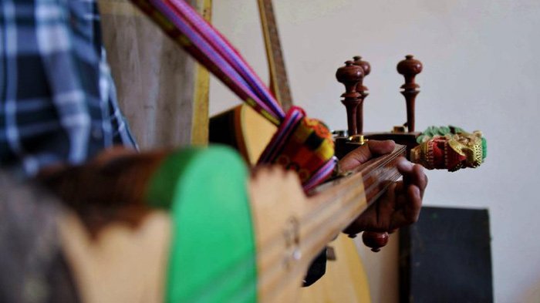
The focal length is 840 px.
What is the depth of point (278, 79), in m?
0.982
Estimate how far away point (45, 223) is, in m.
0.352
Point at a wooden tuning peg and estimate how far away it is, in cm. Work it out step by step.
Location: (410, 86)
Opposite edges: (409, 55), (410, 132)
Size in the image = √((410 - 409)² + (132 - 55)²) = 77 px
Real size ≈ 7.5 cm
Depth = focal length × real size / size in the image = 840 × 7.5 / 77 = 81.8 cm
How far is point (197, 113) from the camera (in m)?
0.819
